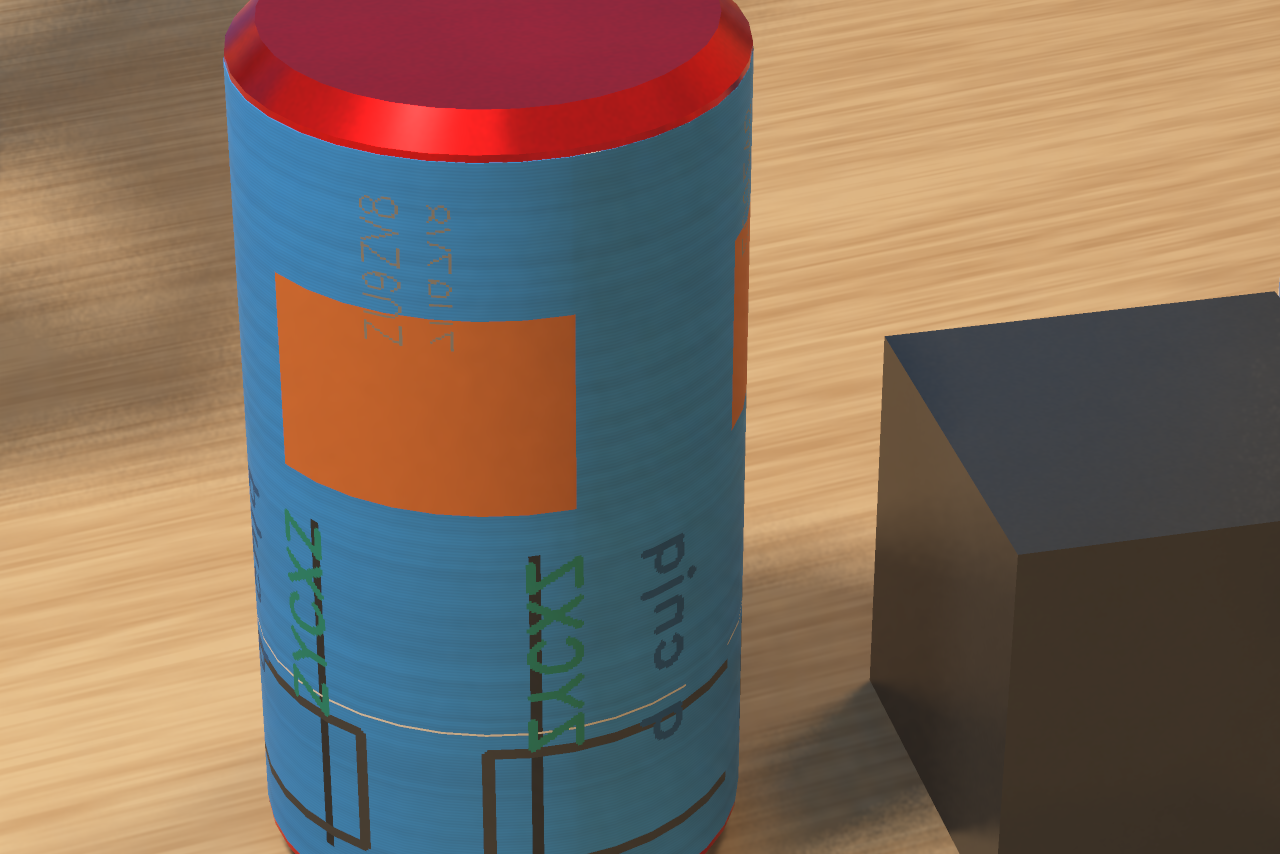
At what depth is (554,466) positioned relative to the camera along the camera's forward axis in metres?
0.445

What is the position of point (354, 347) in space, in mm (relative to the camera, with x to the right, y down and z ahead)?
(-35, -10, 440)

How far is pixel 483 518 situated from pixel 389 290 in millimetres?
33

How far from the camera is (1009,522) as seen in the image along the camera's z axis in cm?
46.5

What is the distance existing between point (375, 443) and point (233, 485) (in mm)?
143

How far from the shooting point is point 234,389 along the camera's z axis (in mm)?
611

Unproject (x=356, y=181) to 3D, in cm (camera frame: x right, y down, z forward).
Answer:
(-3.4, -2.9, 42.8)

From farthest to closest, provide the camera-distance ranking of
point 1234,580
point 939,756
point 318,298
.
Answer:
point 939,756
point 1234,580
point 318,298

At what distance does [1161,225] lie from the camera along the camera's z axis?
2.179ft

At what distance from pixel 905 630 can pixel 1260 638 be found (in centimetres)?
5.9

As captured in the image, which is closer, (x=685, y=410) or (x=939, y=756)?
(x=685, y=410)

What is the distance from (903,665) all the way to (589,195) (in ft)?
0.385

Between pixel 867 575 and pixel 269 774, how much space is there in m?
0.110

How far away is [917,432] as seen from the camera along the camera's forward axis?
0.497 m

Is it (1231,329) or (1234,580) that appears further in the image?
(1231,329)

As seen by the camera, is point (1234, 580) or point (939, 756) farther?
point (939, 756)

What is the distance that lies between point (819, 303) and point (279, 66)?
217 mm

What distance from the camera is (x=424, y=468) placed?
1.460 feet

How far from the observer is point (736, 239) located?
0.452m

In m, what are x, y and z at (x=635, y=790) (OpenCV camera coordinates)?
(-0.001, 0.048, 0.476)

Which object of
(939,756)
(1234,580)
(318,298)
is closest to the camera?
(318,298)

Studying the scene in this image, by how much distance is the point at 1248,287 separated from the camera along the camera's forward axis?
643 millimetres

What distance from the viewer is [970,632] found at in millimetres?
483
